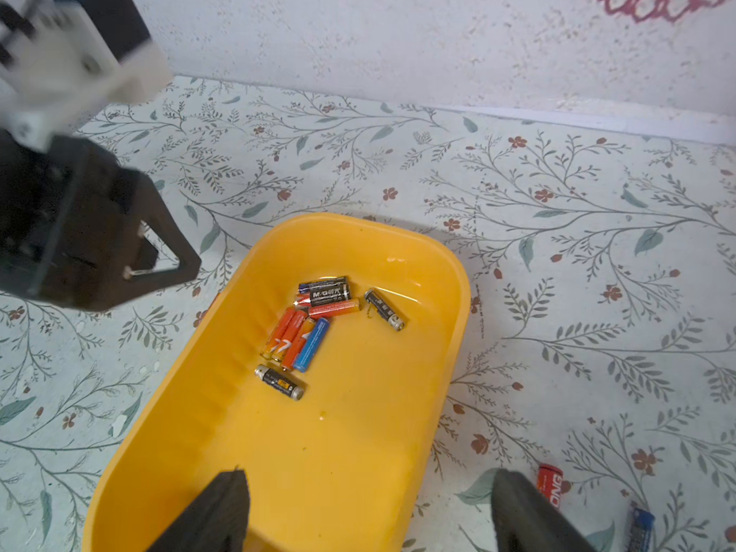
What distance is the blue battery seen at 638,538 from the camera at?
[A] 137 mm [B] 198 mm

[B] 198 mm

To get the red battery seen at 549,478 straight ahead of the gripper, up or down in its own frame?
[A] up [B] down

[B] down

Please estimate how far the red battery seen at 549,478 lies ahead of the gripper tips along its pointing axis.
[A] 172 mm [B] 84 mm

[B] 84 mm

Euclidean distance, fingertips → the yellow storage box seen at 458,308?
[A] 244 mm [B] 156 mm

[B] 156 mm

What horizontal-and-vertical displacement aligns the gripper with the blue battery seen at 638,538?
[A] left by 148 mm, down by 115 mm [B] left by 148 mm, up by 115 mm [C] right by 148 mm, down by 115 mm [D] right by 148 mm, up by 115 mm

[C] right by 148 mm, down by 115 mm

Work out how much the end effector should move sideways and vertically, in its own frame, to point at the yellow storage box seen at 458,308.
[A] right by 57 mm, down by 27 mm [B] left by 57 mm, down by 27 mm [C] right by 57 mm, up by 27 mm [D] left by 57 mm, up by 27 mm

[A] right by 57 mm, down by 27 mm

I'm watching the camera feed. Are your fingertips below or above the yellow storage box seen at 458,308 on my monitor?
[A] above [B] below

[B] below

